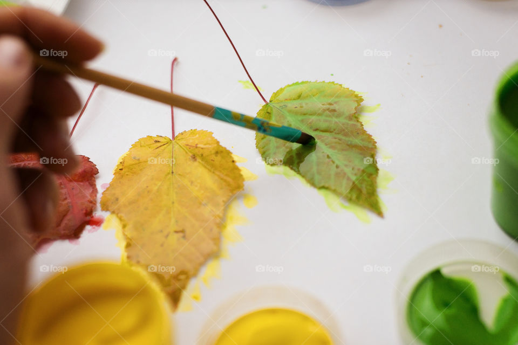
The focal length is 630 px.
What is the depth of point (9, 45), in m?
0.20
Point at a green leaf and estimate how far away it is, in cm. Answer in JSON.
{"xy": [331, 136], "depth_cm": 24.7}
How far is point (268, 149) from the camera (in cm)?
25.2
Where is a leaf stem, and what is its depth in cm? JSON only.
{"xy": [172, 107], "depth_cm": 26.8}
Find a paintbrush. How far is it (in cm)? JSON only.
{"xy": [176, 101], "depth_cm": 22.0}
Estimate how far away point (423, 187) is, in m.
0.24
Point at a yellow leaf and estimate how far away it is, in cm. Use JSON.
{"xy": [174, 204], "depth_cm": 24.0}
